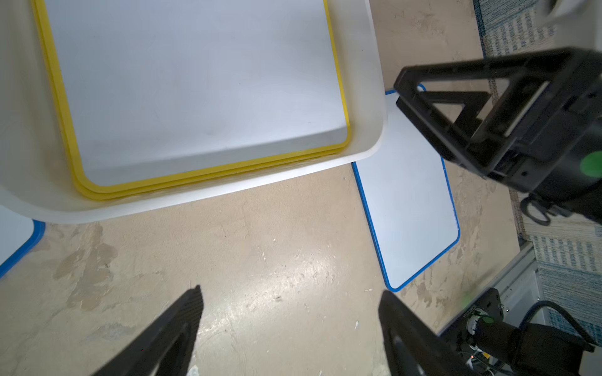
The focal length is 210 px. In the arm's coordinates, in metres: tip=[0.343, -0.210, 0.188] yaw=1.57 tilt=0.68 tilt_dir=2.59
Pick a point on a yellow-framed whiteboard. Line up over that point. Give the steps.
Yellow-framed whiteboard: at (196, 81)
Where the gripper would land: (235, 241)
Gap right in the picture ≈ -0.048 m
Gap up in the picture ≈ 0.168 m
Picture right, in the arm's axes = (cos(yaw), sin(yaw)) = (cos(1.57), sin(1.57)) = (0.001, 1.000)
Picture up, in the arm's axes = (-sin(yaw), cos(yaw)) = (-1.000, 0.001)
Move = gap right * picture right + gap up * picture up = -0.048 * (0.001, 1.000) + 0.168 * (-1.000, 0.001) = (-0.168, -0.048) m
Target = tip + move = (0.343, -0.210) + (-0.168, -0.048) = (0.175, -0.258) m
Length of the move = sqrt((-0.168)^2 + (-0.048)^2) = 0.175 m
Lined up already (within 0.02 m)? 0.175 >= 0.02, so no
